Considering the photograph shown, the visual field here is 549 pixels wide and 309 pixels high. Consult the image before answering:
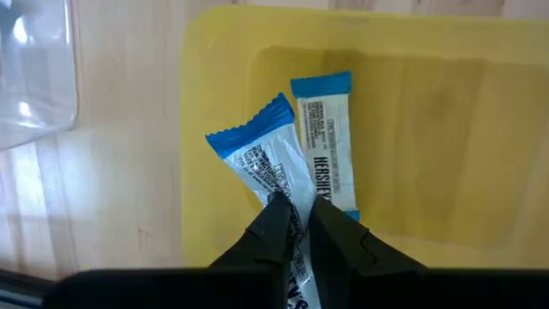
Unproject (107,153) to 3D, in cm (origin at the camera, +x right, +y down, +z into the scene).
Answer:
(-12.8, -0.1, 22.0)

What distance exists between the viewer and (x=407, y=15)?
15.9 cm

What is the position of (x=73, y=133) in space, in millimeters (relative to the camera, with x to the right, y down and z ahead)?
(-154, -16, 222)

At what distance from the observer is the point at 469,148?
0.170m

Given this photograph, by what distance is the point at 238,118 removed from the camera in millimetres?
193

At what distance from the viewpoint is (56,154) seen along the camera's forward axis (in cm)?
23.0

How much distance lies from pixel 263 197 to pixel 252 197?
9.9cm

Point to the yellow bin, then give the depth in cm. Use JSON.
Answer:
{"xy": [432, 126], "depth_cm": 17.1}

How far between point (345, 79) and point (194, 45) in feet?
0.320

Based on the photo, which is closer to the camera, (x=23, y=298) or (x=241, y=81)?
(x=241, y=81)

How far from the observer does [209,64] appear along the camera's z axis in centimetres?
18.8

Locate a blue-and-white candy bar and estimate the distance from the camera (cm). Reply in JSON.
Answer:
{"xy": [262, 158], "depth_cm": 10.6}

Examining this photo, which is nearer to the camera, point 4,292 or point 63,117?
point 63,117

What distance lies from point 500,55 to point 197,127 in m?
0.183

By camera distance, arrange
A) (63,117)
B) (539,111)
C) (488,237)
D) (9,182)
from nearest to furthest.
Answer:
(539,111) < (488,237) < (63,117) < (9,182)

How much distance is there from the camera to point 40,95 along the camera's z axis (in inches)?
8.56

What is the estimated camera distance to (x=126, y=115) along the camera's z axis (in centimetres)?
20.9

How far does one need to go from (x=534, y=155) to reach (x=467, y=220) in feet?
0.166

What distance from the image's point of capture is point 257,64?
182 mm
